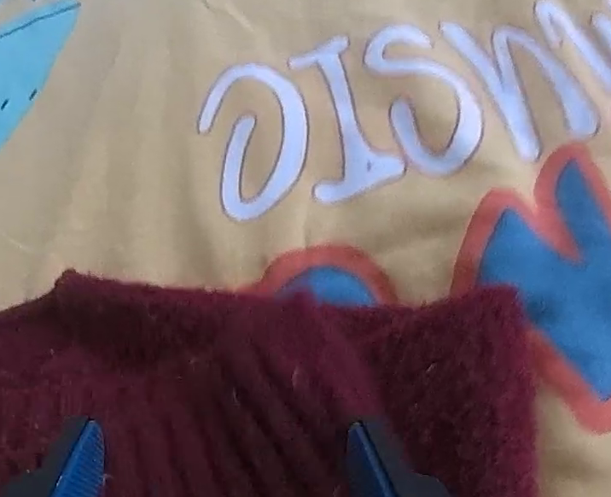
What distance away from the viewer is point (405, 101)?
0.249 m

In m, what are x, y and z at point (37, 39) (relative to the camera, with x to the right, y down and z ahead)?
(-0.253, -0.210, 0.438)

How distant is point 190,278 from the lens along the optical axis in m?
0.224

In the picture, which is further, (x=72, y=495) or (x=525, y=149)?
(x=525, y=149)

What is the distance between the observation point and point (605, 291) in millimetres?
167

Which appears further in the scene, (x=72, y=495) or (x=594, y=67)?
(x=594, y=67)

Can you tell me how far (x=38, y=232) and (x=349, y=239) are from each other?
0.174 metres

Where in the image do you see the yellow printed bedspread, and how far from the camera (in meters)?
(411, 4), 0.300 meters

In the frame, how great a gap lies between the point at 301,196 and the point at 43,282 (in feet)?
0.449

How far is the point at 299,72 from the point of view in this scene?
0.284 metres

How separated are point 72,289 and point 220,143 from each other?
107 mm

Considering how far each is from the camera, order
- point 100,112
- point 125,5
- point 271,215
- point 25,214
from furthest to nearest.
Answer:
point 125,5, point 100,112, point 25,214, point 271,215

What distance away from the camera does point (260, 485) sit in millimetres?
144

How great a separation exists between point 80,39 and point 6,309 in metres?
0.275

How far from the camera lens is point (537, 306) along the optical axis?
0.559 ft

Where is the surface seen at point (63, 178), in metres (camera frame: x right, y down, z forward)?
(-0.143, -0.044, 0.290)

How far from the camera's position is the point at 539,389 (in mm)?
156

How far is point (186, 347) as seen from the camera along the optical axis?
0.180 m

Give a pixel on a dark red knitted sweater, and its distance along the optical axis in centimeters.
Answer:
[155,440], 16.0 centimeters
